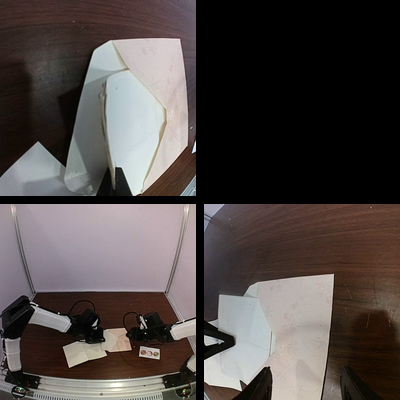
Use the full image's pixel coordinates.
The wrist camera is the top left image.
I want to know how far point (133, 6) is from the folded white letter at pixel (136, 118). Roughly 0.099 m.
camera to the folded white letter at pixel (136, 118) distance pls Close to 0.112 m.
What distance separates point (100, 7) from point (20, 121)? I'd say 0.092 m.
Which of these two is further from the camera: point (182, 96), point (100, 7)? Point (182, 96) lies farther out.
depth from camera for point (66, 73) About 0.080 m.
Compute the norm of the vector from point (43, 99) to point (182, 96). ~0.160 m
